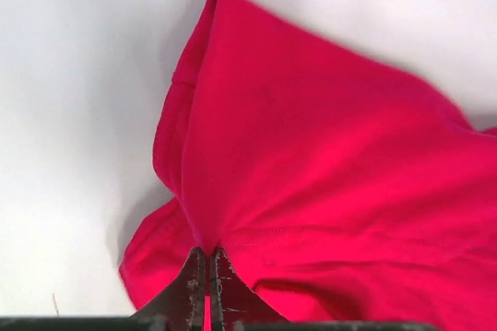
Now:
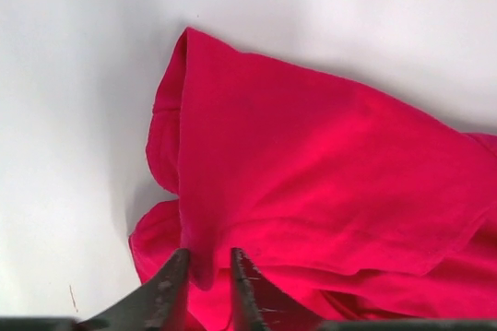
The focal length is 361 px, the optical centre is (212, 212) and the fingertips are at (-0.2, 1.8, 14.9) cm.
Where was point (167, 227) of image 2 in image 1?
[160, 236]
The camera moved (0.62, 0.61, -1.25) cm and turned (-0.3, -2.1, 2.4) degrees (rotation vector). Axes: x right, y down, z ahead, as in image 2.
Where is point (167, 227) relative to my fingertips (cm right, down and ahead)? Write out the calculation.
Same point in image 1: (160, 236)
Lens distortion: small
With the camera's turn undone = (160, 236) rotated by (0.3, 2.1, -2.4) degrees = (174, 236)
Parallax in y = 236 - 227 = 9 px, too small to triangulate
Estimated depth ≈ 20.5 cm
Right of the camera = (x - centre x) · depth / focal length = (167 - 212) · 20.5 / 361 = -2.6 cm
Down from the camera = (y - centre y) · depth / focal length = (227 - 212) · 20.5 / 361 = 0.9 cm
Offset = (right, down, depth) - fingertips = (-2.6, 0.9, 20.5) - (-0.2, 1.8, 14.9) = (-2.4, -0.9, 5.6) cm
Is that point where the fingertips would close? no
